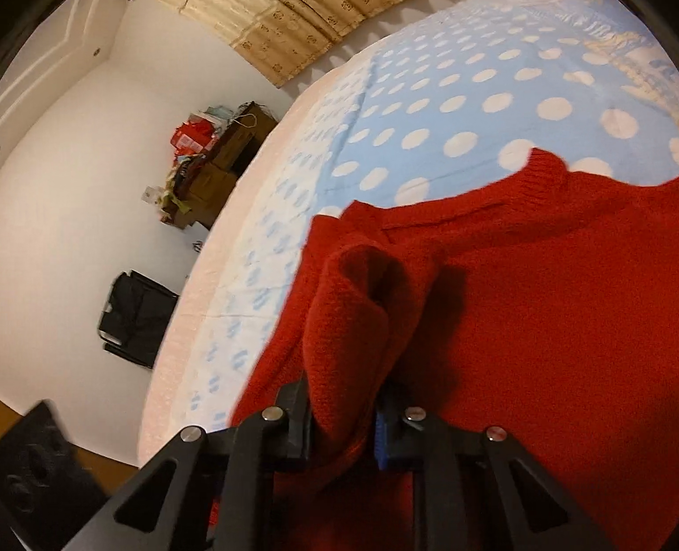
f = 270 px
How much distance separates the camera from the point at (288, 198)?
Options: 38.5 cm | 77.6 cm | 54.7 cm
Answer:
38.5 cm
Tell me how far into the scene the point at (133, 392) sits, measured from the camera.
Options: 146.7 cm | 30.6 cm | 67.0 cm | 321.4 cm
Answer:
146.7 cm
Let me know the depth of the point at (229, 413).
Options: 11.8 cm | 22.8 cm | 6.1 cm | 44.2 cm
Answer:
22.8 cm
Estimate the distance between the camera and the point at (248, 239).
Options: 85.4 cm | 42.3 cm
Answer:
42.3 cm
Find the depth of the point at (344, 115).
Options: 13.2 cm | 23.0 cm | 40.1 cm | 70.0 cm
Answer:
40.1 cm
